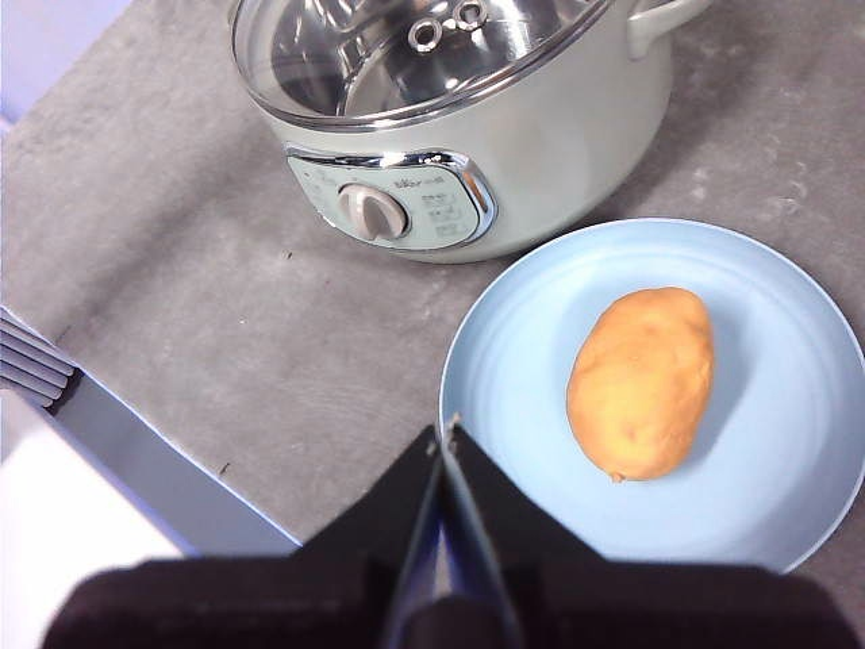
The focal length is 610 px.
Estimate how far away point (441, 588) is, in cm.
24.5
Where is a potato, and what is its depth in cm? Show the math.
Pixel: (641, 377)
Endpoints: (610, 474), (672, 287)
Size in pixels = √((672 − 610)² + (474 − 287)²) = 197 px
True size ≈ 9.2 cm
Distance = focal length × true size ÷ size in pixels = 610 × 9.2 ÷ 197 = 28.5 cm
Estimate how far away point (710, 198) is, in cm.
36.3
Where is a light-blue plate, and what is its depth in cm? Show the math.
Pixel: (767, 483)
Endpoints: (513, 265), (840, 521)
Size in pixels = √((840 − 513)² + (521 − 265)²) = 415 px
True size ≈ 19.8 cm
Distance = focal length × true size ÷ size in pixels = 610 × 19.8 ÷ 415 = 29.1 cm
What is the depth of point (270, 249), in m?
0.466
